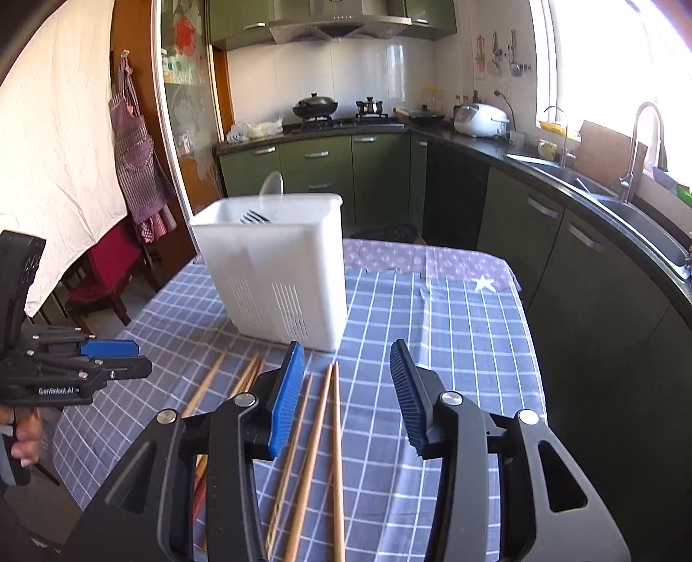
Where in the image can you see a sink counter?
[606,203]

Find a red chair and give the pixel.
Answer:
[104, 268]

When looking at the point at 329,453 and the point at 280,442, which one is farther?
the point at 329,453

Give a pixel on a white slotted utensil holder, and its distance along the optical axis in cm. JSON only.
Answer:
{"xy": [277, 277], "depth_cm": 23.1}

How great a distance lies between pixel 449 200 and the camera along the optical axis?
1238 mm

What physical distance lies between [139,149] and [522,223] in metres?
1.579

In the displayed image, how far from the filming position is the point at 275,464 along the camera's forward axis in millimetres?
192

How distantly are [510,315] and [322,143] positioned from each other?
1.575m

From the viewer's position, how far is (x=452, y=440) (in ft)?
0.199

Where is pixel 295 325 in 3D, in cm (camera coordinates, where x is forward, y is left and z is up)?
(27.1, 5.0, -4.1)

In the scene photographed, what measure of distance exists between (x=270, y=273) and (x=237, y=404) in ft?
0.552

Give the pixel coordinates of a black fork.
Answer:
[255, 216]

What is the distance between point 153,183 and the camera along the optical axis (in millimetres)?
965

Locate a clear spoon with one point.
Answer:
(273,185)

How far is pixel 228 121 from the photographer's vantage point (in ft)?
5.369

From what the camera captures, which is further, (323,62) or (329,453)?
(323,62)

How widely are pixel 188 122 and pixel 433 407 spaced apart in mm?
1622

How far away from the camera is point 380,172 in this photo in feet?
5.542

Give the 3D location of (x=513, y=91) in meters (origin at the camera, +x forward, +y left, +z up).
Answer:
(1.023, -1.015, 1.156)

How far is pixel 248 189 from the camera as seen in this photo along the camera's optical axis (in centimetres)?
165.0

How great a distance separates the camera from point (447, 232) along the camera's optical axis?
1.338 m

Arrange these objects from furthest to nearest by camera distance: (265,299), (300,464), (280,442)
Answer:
1. (265,299)
2. (300,464)
3. (280,442)
